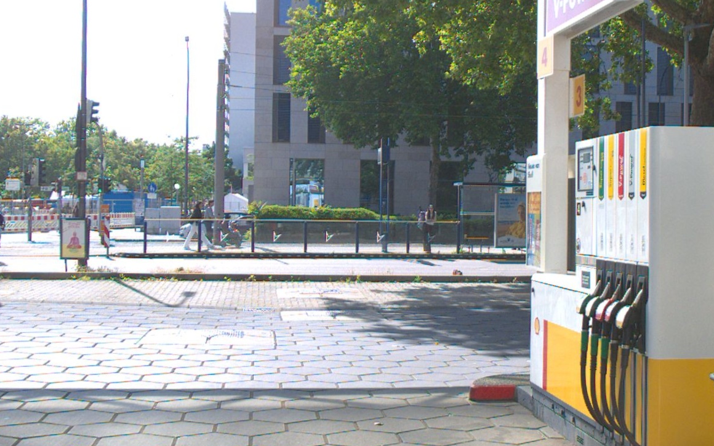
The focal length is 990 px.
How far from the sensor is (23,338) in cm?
1147

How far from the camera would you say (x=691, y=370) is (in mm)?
5258

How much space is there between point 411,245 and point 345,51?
53.4 feet

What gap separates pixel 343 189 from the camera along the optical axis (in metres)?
70.9

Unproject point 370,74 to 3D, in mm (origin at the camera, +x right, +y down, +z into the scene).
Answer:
(763, -7647, 53460)

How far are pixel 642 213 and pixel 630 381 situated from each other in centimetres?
89

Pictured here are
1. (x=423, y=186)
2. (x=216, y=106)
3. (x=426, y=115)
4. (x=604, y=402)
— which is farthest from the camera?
(x=423, y=186)

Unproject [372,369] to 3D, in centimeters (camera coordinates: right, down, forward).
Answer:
(16, 137, 977)

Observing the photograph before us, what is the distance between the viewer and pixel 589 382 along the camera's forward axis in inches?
248

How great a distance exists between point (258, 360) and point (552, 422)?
399cm

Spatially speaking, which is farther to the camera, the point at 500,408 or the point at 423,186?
the point at 423,186

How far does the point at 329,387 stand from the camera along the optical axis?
8.75 meters

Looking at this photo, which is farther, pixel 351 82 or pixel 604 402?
pixel 351 82

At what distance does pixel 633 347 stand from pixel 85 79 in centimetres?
2004

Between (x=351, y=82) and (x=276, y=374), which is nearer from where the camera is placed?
(x=276, y=374)

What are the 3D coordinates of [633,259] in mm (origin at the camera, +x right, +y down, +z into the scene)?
(1569, 200, 5605)

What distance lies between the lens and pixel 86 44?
2351 cm

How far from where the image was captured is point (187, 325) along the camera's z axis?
1346cm

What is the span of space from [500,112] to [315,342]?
4547 centimetres

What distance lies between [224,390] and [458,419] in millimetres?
2164

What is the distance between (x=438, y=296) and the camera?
700 inches

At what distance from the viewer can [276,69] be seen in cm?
7066

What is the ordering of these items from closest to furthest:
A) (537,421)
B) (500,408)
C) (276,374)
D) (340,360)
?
(537,421), (500,408), (276,374), (340,360)
